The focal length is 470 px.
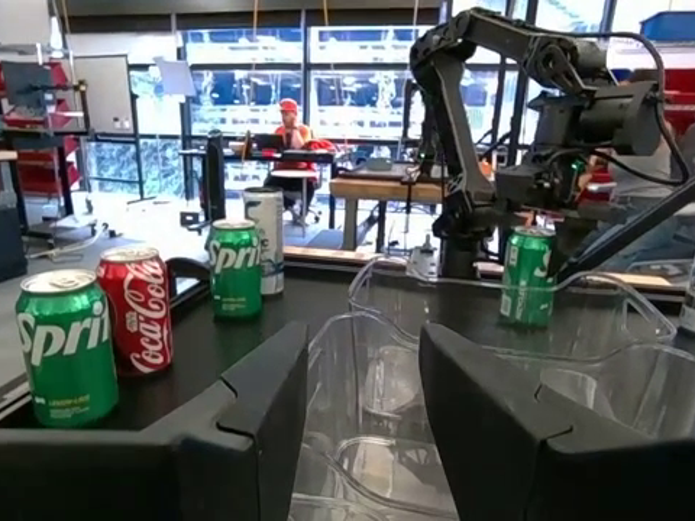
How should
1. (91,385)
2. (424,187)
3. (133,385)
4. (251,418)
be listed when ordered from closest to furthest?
(251,418), (91,385), (133,385), (424,187)

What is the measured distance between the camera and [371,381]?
1.394 feet

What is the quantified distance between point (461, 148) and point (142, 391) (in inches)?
21.78

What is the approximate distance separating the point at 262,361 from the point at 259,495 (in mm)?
26

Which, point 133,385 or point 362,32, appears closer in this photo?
point 133,385

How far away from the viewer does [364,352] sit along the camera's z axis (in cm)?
41.8

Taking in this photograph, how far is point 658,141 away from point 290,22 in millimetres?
4650

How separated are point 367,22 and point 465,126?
166.15 inches

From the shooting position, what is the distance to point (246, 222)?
63.9 centimetres

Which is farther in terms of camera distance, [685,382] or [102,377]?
[102,377]

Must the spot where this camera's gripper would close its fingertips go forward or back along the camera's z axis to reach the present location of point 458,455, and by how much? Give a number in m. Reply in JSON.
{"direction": "back", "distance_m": 0.024}

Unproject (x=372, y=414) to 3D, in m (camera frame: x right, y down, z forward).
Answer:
(0.022, 0.138, 0.420)

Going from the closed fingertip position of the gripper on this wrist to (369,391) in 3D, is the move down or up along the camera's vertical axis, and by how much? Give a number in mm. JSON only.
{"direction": "down", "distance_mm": 98}

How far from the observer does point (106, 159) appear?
4.984m

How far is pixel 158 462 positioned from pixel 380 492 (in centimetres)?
34.8

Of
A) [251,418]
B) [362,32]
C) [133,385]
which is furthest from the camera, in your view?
[362,32]

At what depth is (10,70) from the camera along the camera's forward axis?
439.2 centimetres

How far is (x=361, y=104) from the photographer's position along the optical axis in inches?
179.94

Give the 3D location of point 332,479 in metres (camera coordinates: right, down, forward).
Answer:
(-0.012, 0.167, 0.353)

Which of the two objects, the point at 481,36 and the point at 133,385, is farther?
the point at 481,36

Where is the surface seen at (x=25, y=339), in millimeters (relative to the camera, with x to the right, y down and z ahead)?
(-263, 65, 367)

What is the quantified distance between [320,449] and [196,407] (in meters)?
0.346

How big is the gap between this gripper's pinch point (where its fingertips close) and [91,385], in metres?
0.374

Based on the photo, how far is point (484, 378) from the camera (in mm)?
77

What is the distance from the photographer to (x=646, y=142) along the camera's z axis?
513mm

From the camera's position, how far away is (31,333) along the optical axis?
1.190 feet

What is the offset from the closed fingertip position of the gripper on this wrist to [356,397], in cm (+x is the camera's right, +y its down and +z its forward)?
(0.3, 10.2, 31.0)
